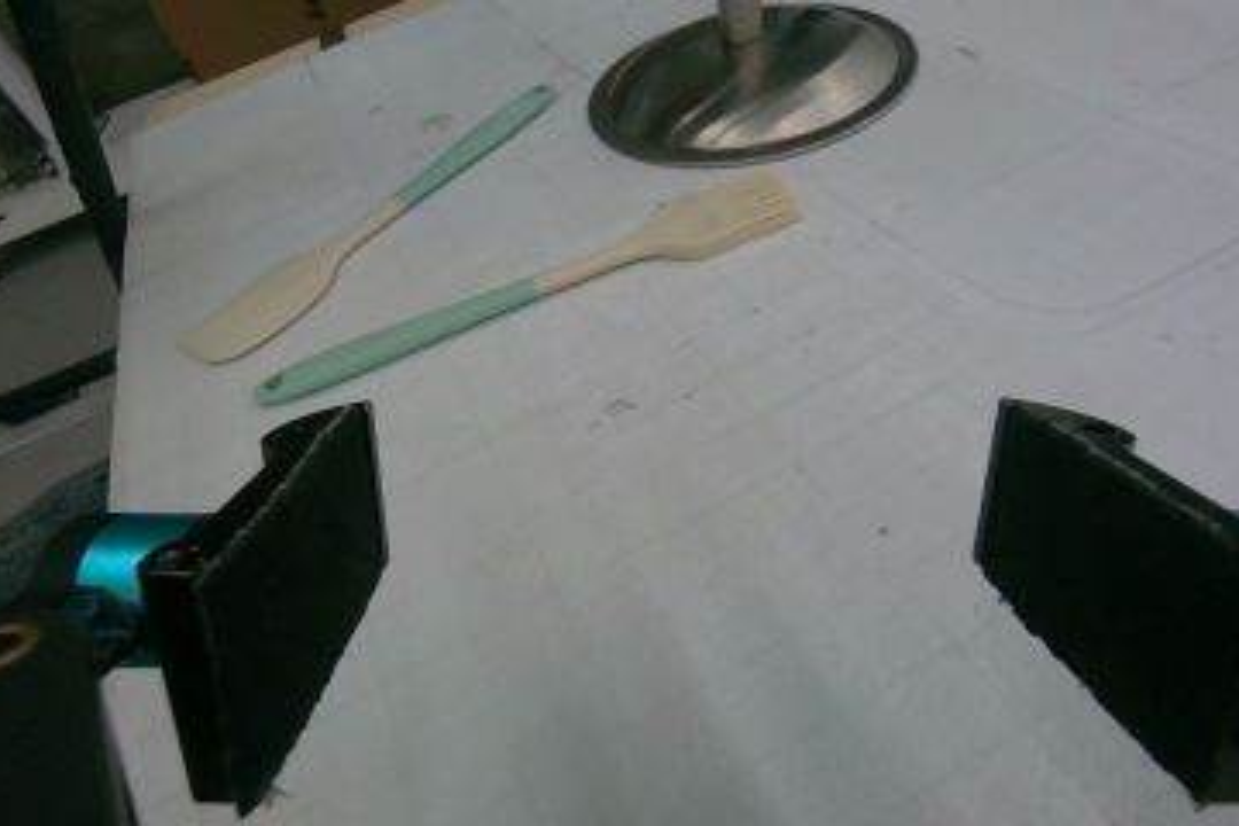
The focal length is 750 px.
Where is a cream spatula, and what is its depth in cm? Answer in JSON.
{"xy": [700, 225], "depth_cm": 26.6}
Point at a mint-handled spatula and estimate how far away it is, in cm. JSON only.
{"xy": [277, 301], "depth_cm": 30.7}
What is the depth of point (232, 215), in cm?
37.1
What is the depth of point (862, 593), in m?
0.17
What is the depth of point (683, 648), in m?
0.17
